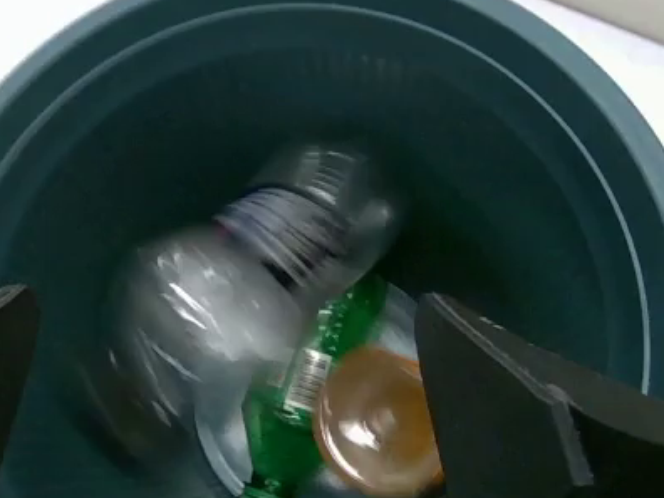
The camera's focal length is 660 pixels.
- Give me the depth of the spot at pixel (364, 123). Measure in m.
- roughly 0.280 metres
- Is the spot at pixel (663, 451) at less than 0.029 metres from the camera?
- no
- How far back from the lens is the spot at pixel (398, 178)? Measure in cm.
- roughly 30.0 centimetres
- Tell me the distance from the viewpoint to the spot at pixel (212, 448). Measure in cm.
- roughly 34.7 centimetres
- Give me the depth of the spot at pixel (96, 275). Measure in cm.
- roughly 28.1 centimetres
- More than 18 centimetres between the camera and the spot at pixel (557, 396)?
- no
